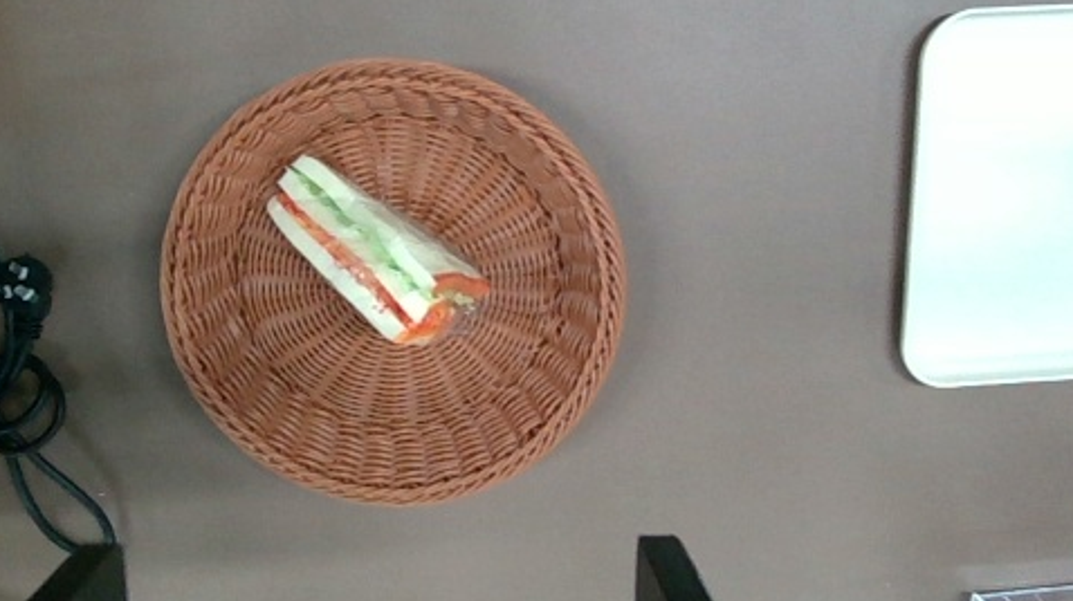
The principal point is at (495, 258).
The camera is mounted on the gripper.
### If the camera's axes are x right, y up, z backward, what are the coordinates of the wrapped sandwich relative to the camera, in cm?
(-7.0, 0.4, -51.1)

